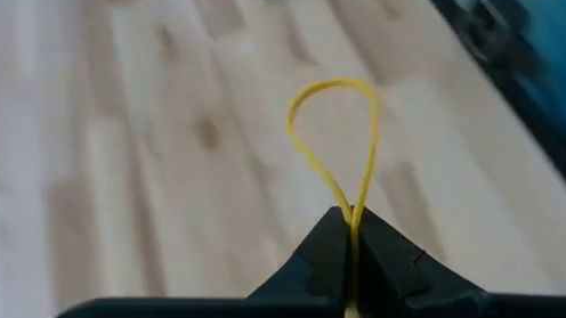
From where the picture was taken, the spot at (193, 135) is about 34 centimeters away.
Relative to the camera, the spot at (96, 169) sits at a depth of 34 centimeters.
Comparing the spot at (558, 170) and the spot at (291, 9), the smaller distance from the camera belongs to the spot at (558, 170).
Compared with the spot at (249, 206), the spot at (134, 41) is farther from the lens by 9 centimeters.
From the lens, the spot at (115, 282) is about 30 centimeters away.
